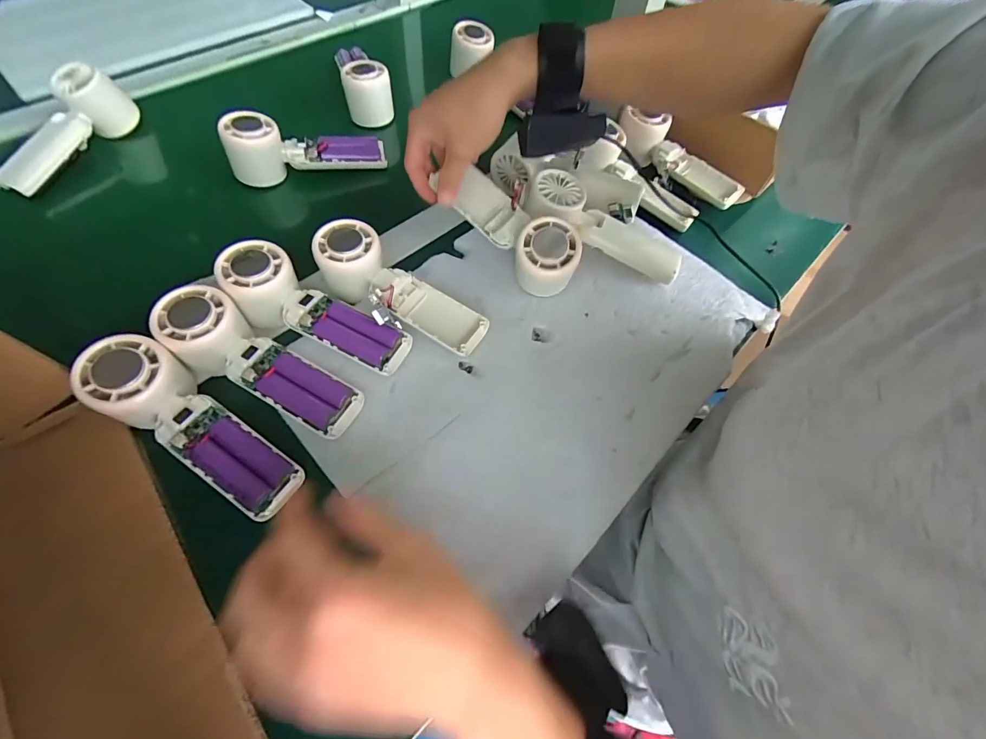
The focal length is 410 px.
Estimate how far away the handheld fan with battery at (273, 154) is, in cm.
45.9
